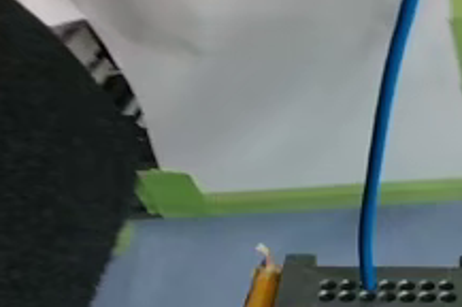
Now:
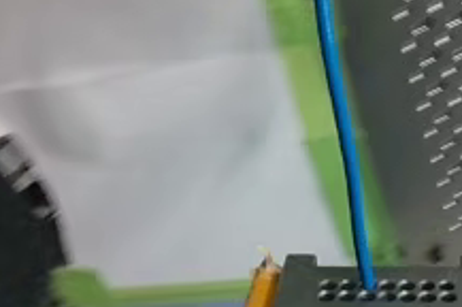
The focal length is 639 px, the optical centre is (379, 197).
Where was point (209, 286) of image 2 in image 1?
[309, 193]
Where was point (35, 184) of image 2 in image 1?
[113, 77]
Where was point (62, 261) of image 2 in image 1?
[146, 164]
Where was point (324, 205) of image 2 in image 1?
[460, 100]
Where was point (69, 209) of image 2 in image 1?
[153, 107]
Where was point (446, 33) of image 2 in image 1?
out of view
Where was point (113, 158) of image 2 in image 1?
[211, 46]
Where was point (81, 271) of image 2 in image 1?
[169, 175]
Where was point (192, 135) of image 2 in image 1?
[311, 16]
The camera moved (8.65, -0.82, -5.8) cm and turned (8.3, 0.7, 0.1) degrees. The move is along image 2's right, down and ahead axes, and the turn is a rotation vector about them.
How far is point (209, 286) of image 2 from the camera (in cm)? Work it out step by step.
Match in image 1: (309, 193)
Lens distortion: small
Without the rotation = (309, 193) rotated by (-8.3, -0.7, -0.1) degrees = (300, 286)
Disparity in x = 300 - 209 = 91 px
Pixels from centre = 300 - 379 = -79 px
Depth = (focal length × move right - pixels from centre × move ahead) / disparity = (639 × 8.65 - (-79) × (-5.8)) / 91 = (5527.35 - 458.2) / 91 = 5069.15 / 91 = 55.7 cm
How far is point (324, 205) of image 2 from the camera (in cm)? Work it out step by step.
Match in image 1: (460, 100)
Lens distortion: small
Without the rotation = (460, 100) rotated by (-8.3, -0.7, -0.1) degrees = (451, 193)
Disparity in x = 451 - 324 = 127 px
Pixels from centre = 451 - 379 = 72 px
Depth = (focal length × move right - pixels from centre × move ahead) / disparity = (639 × 8.65 - 72 × (-5.8)) / 127 = (5527.35 - (-417.6)) / 127 = 5944.95 / 127 = 46.8 cm
